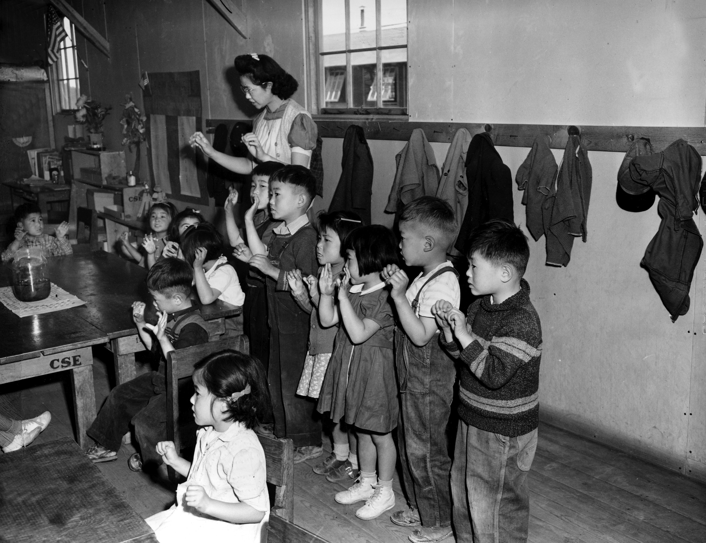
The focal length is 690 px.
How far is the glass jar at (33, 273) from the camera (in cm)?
338.1
